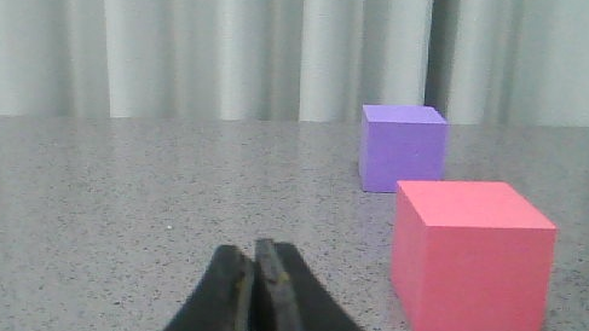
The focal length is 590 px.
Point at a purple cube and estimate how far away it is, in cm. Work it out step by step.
Location: (403, 138)
Endpoints: (361, 148), (444, 148)
Span in pixels = 444 - 361 = 83 px
Real span: about 6.4 cm
Depth = focal length * real span / span in pixels = 590 * 6.4 / 83 = 45.5 cm
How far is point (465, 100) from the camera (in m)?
0.702
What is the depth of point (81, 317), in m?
0.308
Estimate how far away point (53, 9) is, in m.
0.715
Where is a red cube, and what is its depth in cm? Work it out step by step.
Location: (473, 244)
Endpoints: (392, 258), (551, 262)
Span in pixels = sqrt((551 - 392)^2 + (262 - 258)^2) = 159 px
Real span: about 8.1 cm
Depth = focal length * real span / span in pixels = 590 * 8.1 / 159 = 30.1 cm
